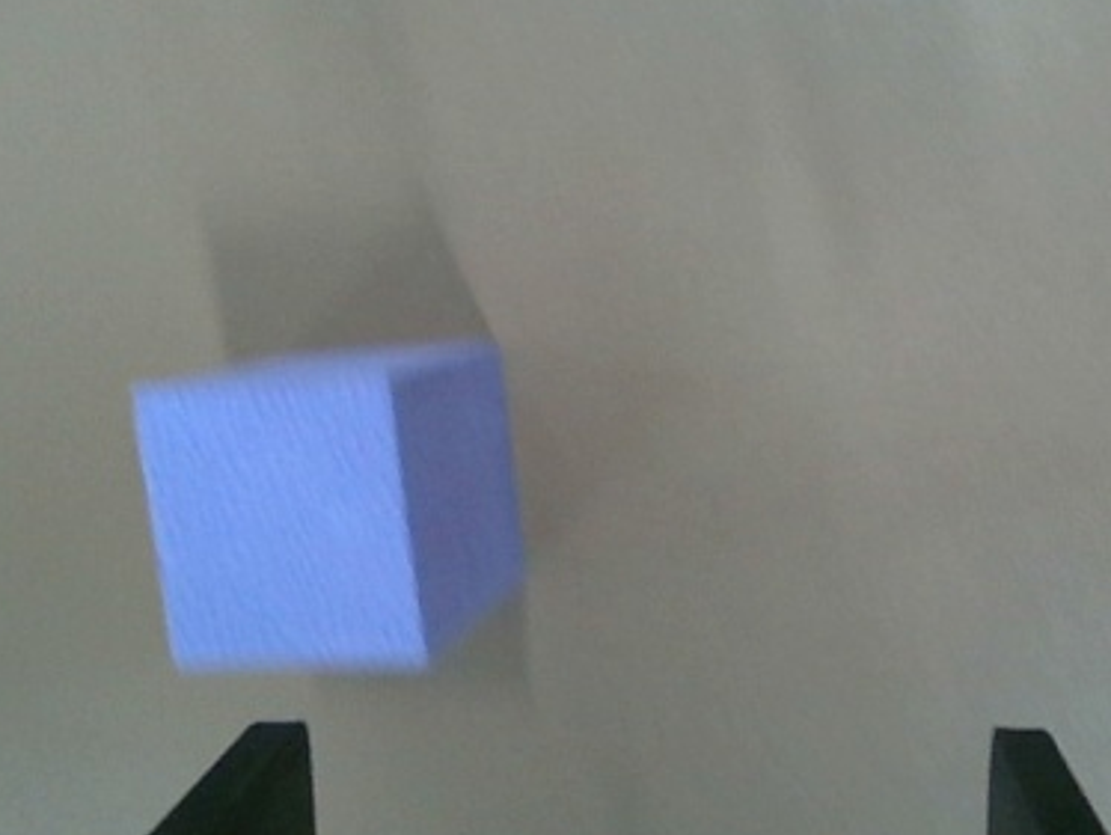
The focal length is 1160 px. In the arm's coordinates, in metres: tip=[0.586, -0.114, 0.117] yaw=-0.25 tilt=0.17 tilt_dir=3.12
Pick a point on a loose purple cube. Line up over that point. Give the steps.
Loose purple cube: pixel (328, 506)
Going straight down, the gripper lands at: (762, 547)
Gap right in the image ≈ -0.082 m
Gap up in the image ≈ 0.023 m
Image right, in the arm's axes = (cos(yaw), sin(yaw)) = (cos(-0.25), sin(-0.25)) = (0.969, -0.247)
Image up, in the arm's axes = (-sin(yaw), cos(yaw)) = (0.247, 0.969)
Move = gap right × image right + gap up × image up = -0.082 × (0.969, -0.247) + 0.023 × (0.247, 0.969) = (-0.074, 0.043) m
New position = tip + move = (0.586, -0.114) + (-0.074, 0.043) = (0.512, -0.071) m
Length of the move = √((-0.074)² + 0.043²) = 0.086 m
Lined up already (within 0.02 m)? 0.086 ≥ 0.02, so no
